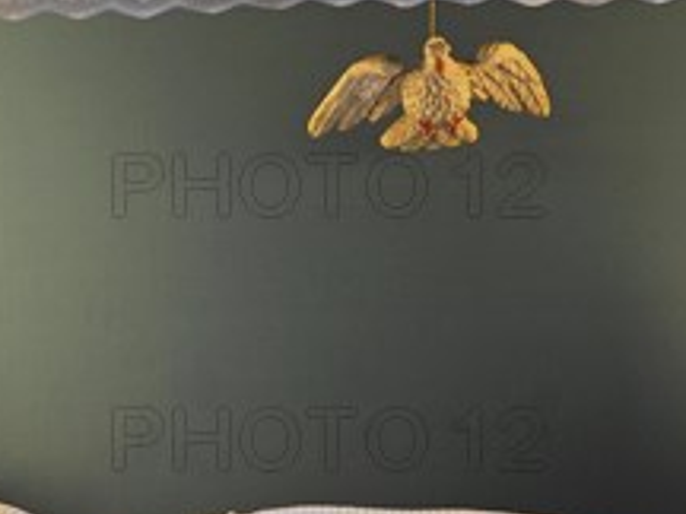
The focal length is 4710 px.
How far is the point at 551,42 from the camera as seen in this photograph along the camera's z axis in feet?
35.7

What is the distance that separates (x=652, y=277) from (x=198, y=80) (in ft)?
3.75

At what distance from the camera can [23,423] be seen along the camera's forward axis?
425 inches

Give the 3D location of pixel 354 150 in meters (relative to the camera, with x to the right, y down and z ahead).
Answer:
(0.03, -0.24, 10.81)

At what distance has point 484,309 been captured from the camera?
10.9 meters

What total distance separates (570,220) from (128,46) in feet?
3.60

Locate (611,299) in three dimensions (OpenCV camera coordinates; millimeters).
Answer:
(619, 99, 10850)

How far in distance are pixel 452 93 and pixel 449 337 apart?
649 mm

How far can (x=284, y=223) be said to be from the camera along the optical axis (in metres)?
10.9

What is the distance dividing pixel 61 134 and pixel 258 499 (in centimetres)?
96

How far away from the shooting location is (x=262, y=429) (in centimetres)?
1085

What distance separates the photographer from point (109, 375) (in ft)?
35.6

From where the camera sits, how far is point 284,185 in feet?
35.6

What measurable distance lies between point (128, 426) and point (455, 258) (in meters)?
0.85

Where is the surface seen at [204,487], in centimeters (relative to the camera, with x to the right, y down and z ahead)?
(-32, 53, 1075)

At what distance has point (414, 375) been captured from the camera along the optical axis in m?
10.8

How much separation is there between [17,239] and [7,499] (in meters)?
0.61

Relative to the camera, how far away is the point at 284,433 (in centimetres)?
1082
